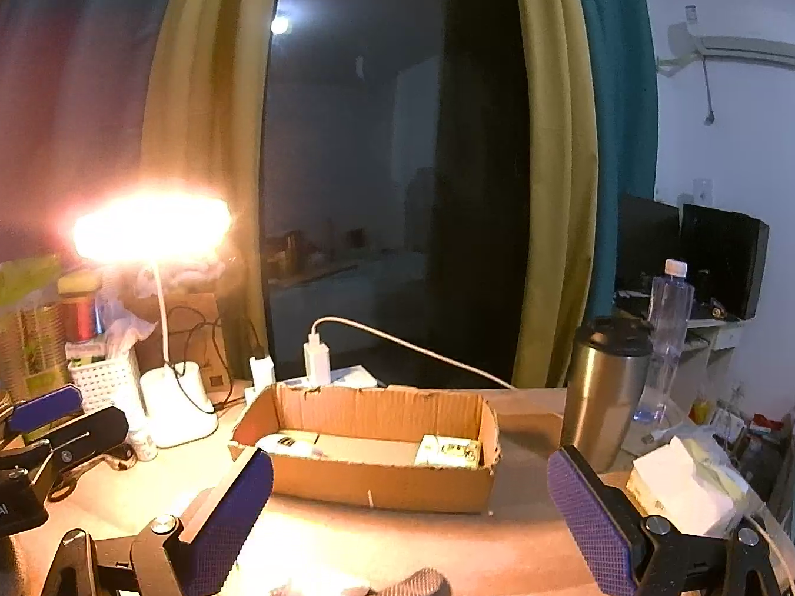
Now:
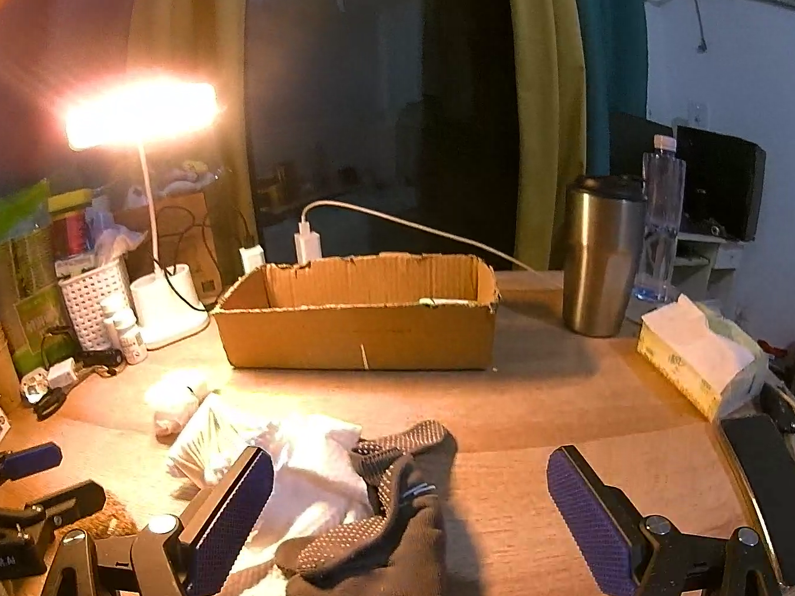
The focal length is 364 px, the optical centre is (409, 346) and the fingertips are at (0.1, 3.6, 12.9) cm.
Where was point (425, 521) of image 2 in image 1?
out of view
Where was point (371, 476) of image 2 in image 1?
out of view
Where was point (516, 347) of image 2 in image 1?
[512, 486]
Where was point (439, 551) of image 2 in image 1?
out of view
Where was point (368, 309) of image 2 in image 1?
[377, 467]
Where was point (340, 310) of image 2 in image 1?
[351, 465]
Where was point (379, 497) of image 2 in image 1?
out of view
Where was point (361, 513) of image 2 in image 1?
out of view
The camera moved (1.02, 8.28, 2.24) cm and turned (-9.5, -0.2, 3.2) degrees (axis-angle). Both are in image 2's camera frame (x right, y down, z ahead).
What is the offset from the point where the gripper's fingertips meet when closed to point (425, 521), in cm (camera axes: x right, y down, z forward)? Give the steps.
In image 1: out of view, so can't triangulate
Depth by eye ≈ 17.0 cm
Right of the camera ≈ 0.8 cm
Down from the camera ≈ 8.9 cm
From the fingertips = (right, down, depth) − fingertips = (0.8, 8.9, 17.0) − (0.1, 3.6, 12.9) = (0.7, 5.3, 4.1) cm
Would the fingertips close on that exact spot? no
